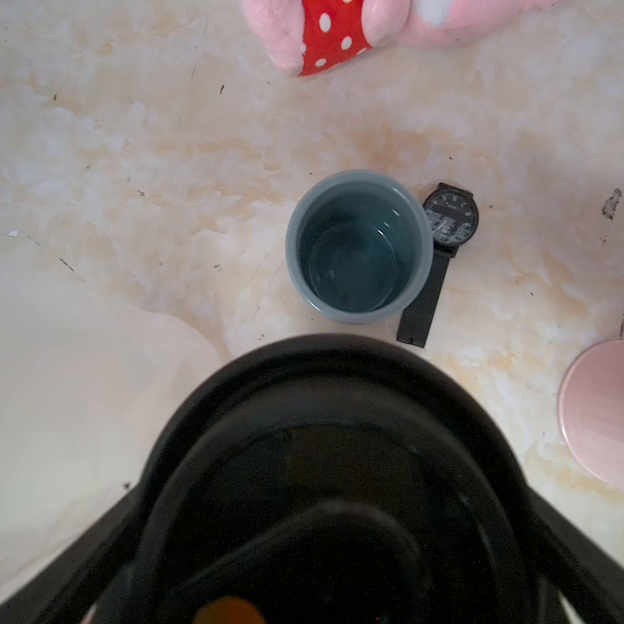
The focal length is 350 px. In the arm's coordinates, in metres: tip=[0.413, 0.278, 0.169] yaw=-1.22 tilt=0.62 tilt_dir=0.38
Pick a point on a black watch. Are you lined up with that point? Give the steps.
Black watch: pixel (447, 227)
Going straight down, the gripper lands at: (329, 419)
Error right in the picture ≈ 0.083 m
Error up in the picture ≈ 0.125 m
Picture right, in the arm's axes = (cos(yaw), sin(yaw)) = (cos(-1.22), sin(-1.22)) = (0.344, -0.939)
Picture up, in the arm's axes = (-sin(yaw), cos(yaw)) = (0.939, 0.344)
Move = error right × picture right + error up × picture up = 0.083 × (0.344, -0.939) + 0.125 × (0.939, 0.344) = (0.146, -0.035) m
Target = tip + move = (0.413, 0.278) + (0.146, -0.035) = (0.559, 0.243) m
Length of the move = √(0.146² + (-0.035)²) = 0.150 m
Lined up (within 0.02 m)? 0.150 ≥ 0.02, so no
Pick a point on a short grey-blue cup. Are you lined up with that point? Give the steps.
Short grey-blue cup: pixel (358, 246)
Going straight down, the gripper lands at: (329, 419)
Error right in the picture ≈ 0.020 m
Error up in the picture ≈ 0.112 m
Picture right, in the arm's axes = (cos(yaw), sin(yaw)) = (cos(-1.22), sin(-1.22)) = (0.344, -0.939)
Picture up, in the arm's axes = (-sin(yaw), cos(yaw)) = (0.939, 0.344)
Move = error right × picture right + error up × picture up = 0.020 × (0.344, -0.939) + 0.112 × (0.939, 0.344) = (0.112, 0.020) m
Target = tip + move = (0.413, 0.278) + (0.112, 0.020) = (0.525, 0.298) m
Length of the move = √(0.112² + 0.020²) = 0.114 m
Lined up (within 0.02 m)? 0.114 ≥ 0.02, so no
